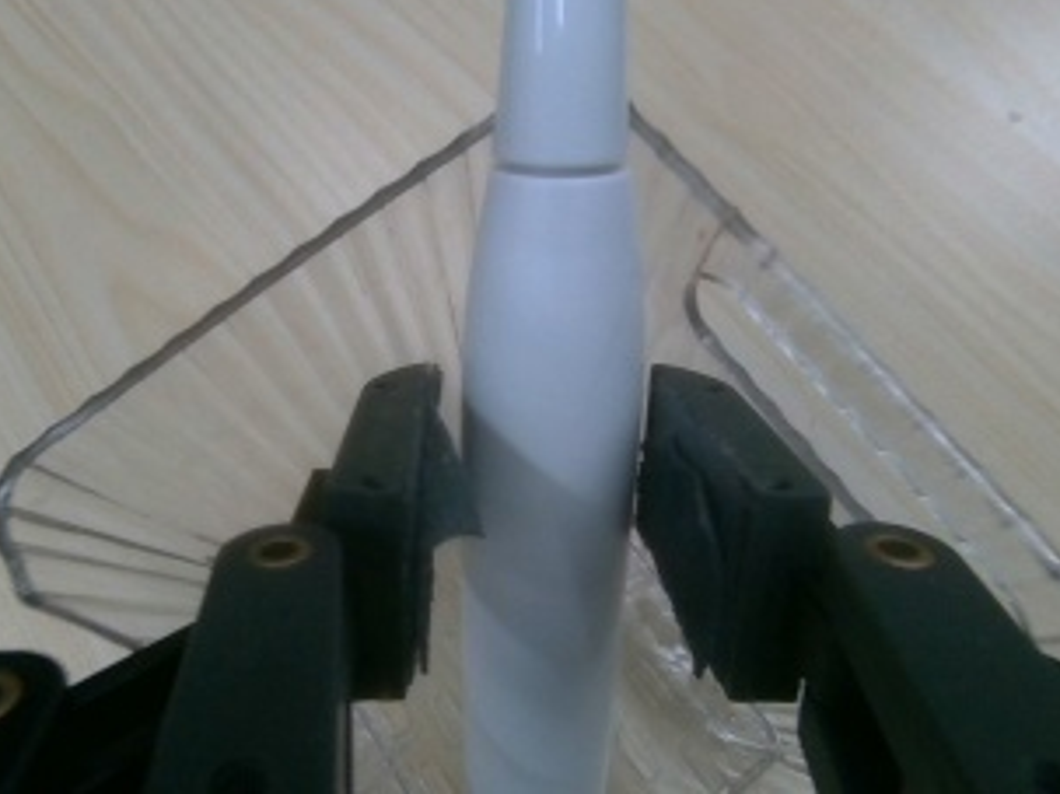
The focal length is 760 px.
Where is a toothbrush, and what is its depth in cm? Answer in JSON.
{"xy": [550, 348], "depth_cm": 8.2}
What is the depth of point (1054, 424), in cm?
19.3
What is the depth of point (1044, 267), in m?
0.208
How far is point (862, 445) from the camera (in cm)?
19.3
